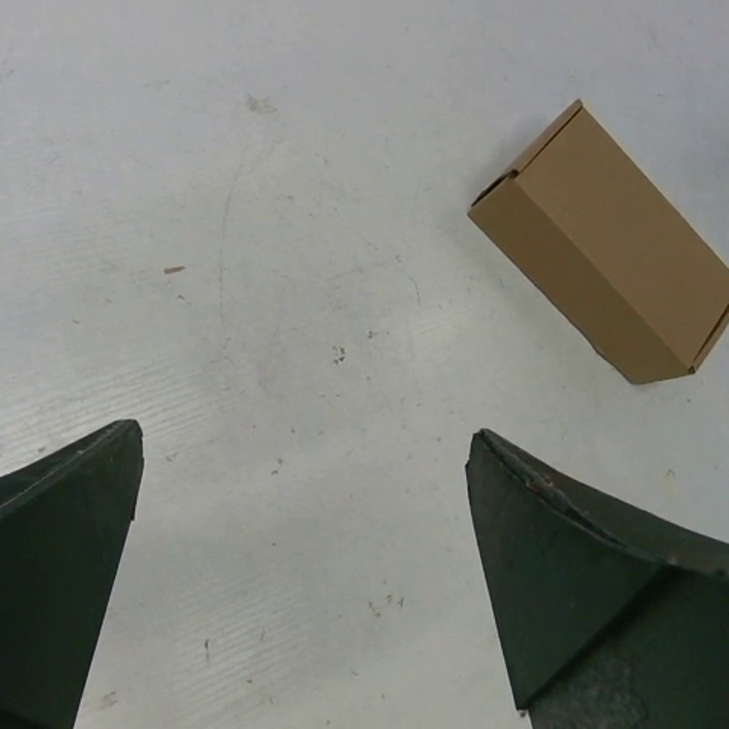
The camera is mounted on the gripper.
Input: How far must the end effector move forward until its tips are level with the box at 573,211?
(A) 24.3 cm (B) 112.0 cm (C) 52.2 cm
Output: A
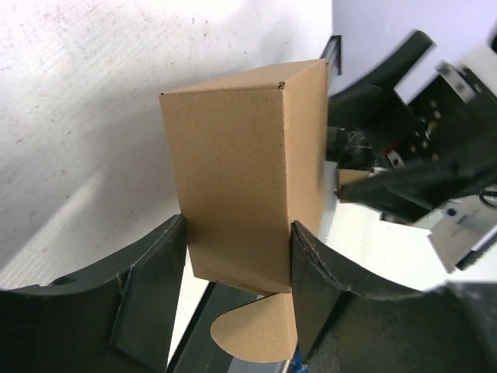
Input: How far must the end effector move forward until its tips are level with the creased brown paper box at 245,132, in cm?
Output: 0.8 cm
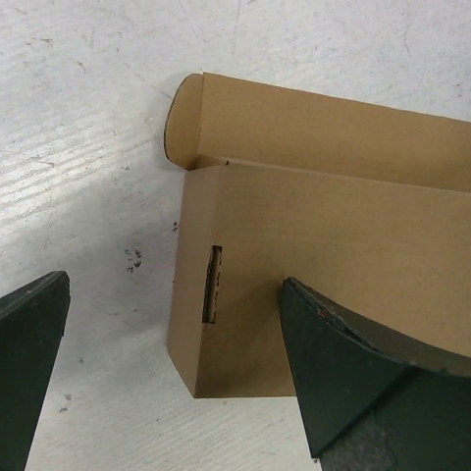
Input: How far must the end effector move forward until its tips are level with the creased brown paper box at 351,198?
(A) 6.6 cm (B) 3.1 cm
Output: B
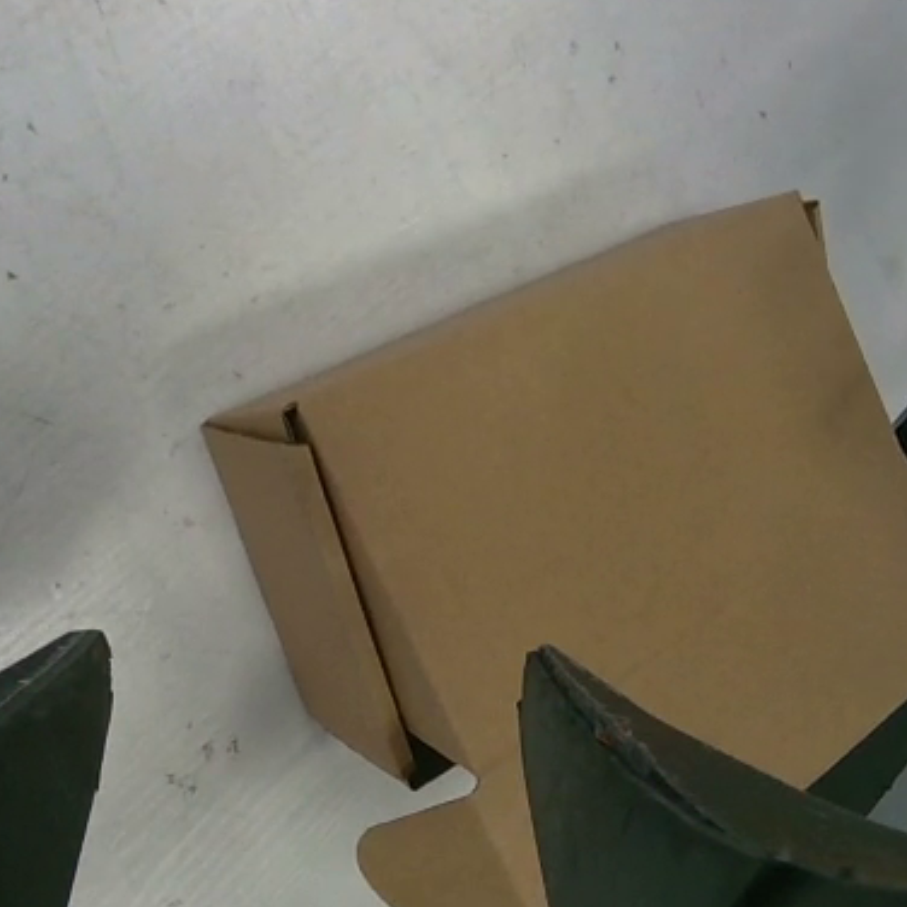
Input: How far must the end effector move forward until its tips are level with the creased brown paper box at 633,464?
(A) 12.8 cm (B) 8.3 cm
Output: B
